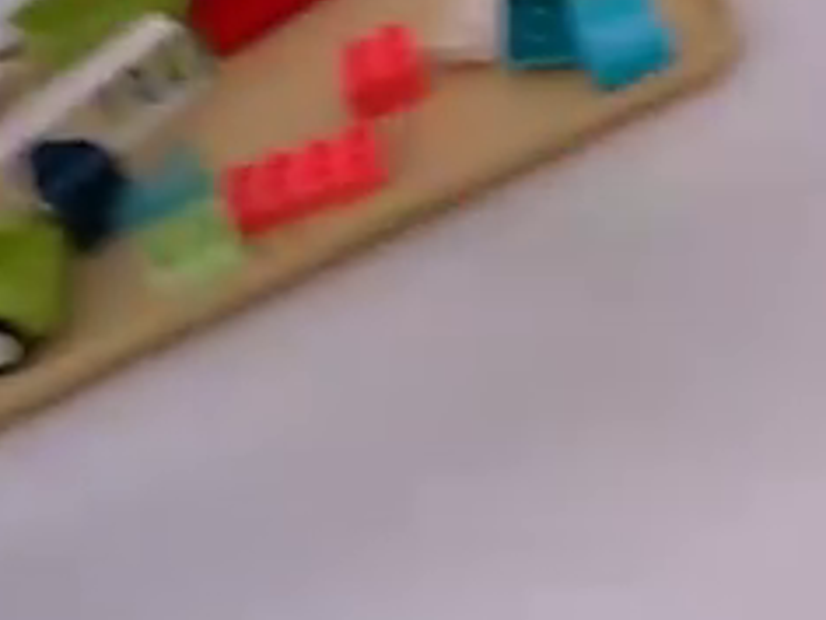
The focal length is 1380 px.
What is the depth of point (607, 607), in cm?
36.0
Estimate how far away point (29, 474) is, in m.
0.46
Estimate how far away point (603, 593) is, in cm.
36.4
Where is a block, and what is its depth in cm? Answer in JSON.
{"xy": [386, 71], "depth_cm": 54.9}
